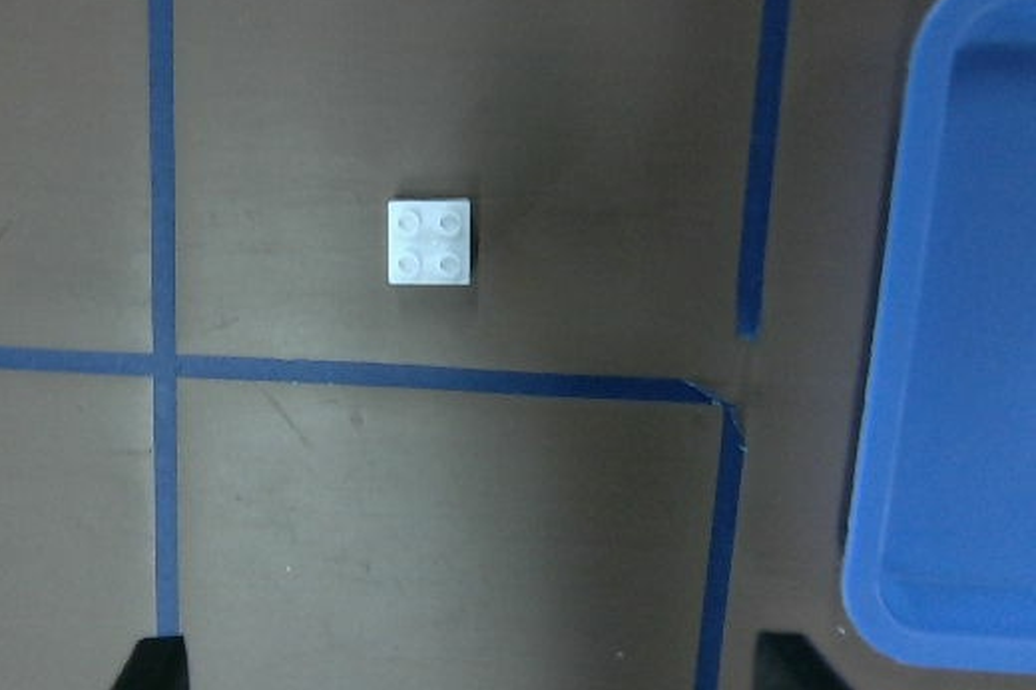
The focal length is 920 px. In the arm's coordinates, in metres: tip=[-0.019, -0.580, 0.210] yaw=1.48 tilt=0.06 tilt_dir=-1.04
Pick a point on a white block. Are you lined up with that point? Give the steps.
White block: pixel (427, 228)
Spot straight below the gripper: (464, 368)
Error right in the picture ≈ -0.014 m
Error up in the picture ≈ 0.060 m
Picture right, in the arm's axes = (cos(yaw), sin(yaw)) = (cos(1.48), sin(1.48)) = (0.091, 0.996)
Picture up, in the arm's axes = (-sin(yaw), cos(yaw)) = (-0.996, 0.091)
Move = error right × picture right + error up × picture up = -0.014 × (0.091, 0.996) + 0.060 × (-0.996, 0.091) = (-0.061, -0.008) m
Target = tip + move = (-0.019, -0.580) + (-0.061, -0.008) = (-0.080, -0.588) m
Distance to move = √((-0.061)² + (-0.008)²) = 0.062 m
Lined up (within 0.02 m)? 0.062 ≥ 0.02, so no
